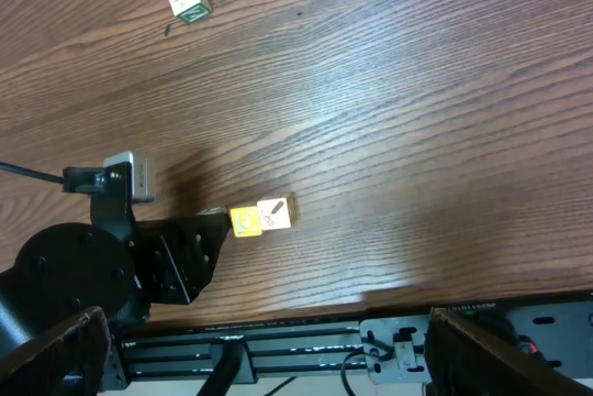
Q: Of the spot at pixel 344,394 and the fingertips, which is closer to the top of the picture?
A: The fingertips are nearer the top of the picture than the spot at pixel 344,394.
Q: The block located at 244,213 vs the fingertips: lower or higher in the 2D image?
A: The block located at 244,213 is higher in the 2D image.
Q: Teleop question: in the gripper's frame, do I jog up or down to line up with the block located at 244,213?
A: Go down.
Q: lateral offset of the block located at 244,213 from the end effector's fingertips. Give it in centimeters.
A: Probably 2.3 centimeters to the left.
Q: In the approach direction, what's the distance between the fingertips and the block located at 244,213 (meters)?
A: About 0.250 meters.
